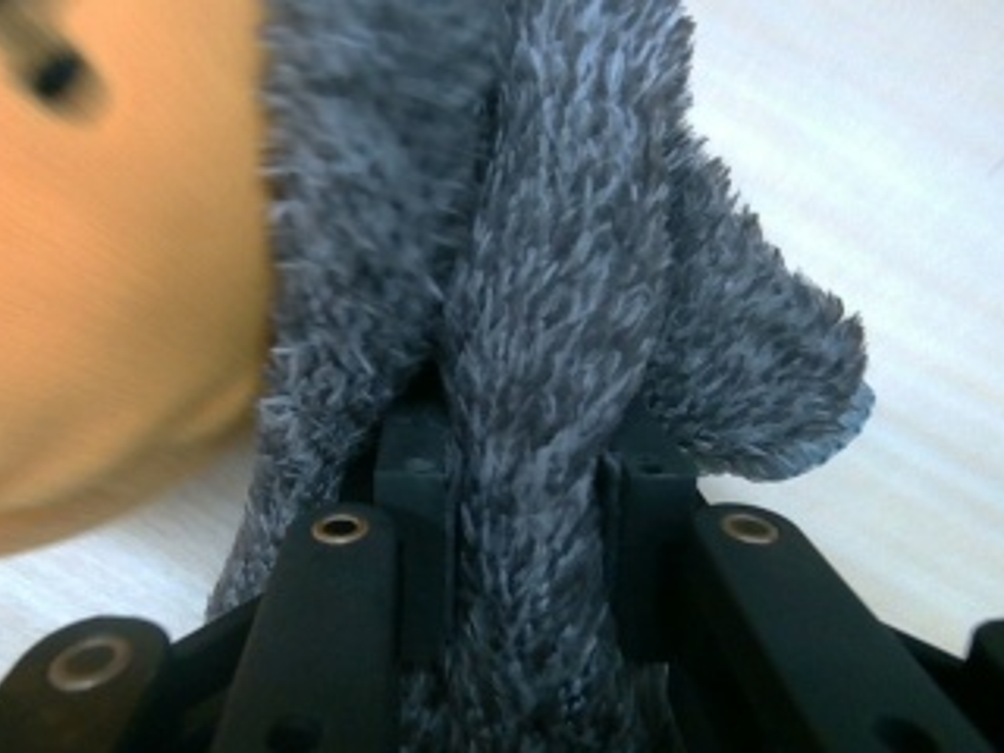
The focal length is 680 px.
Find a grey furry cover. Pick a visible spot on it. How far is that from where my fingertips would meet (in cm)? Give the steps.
Where the fingertips would meet: pixel (501, 416), depth ≈ 11.2 cm
Grey furry cover: pixel (538, 283), depth ≈ 7.9 cm
Ahead = object depth - fingertip depth = 7.9 - 11.2 = -3.3 cm
Right of the fingertips ≈ 0.2 cm
Down from the fingertips ≈ -1.7 cm
Total distance = √(ahead² + right² + down²) = √((-3.3)² + 0.2² + (-1.7)²) = 3.7 cm
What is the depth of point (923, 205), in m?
0.162
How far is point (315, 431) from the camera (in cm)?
8.6
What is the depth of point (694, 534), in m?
0.071
